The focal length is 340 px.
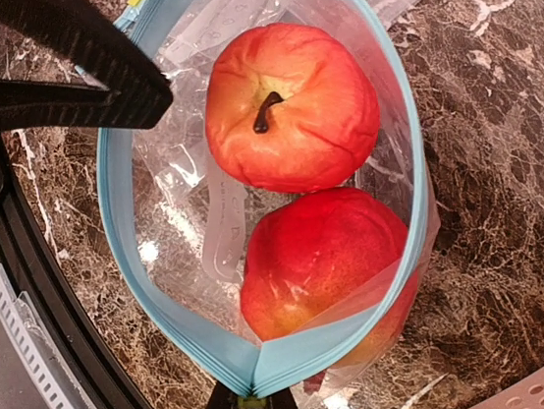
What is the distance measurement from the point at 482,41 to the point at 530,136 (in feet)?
0.216

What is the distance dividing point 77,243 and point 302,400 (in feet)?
0.671

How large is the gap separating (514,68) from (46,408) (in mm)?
480

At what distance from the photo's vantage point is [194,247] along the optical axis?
0.679 feet

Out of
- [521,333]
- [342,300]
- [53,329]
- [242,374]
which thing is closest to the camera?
[242,374]

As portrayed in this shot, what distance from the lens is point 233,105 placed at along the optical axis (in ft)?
0.344

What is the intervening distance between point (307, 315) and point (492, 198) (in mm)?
137

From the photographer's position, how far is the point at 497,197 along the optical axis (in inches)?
6.47

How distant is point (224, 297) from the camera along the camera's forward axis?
0.656 ft

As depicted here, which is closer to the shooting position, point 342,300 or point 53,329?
point 342,300

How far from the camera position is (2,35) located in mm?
308

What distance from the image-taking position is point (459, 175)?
17.1cm

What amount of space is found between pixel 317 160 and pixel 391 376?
0.146 m

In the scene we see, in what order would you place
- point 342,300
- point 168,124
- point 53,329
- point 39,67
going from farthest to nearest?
point 39,67 → point 53,329 → point 168,124 → point 342,300

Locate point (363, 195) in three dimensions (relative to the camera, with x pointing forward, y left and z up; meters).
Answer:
(0.121, -0.034, 0.003)

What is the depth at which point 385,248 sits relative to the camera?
0.352 feet

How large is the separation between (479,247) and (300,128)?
137 millimetres

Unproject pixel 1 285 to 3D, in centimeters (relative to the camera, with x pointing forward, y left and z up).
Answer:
(26.2, 27.8, -8.3)

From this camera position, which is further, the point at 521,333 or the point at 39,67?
the point at 39,67

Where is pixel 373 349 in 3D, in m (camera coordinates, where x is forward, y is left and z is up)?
(0.109, -0.037, -0.051)

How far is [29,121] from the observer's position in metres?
0.071

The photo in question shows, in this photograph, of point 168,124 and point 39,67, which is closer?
point 168,124

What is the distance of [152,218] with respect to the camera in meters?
0.217
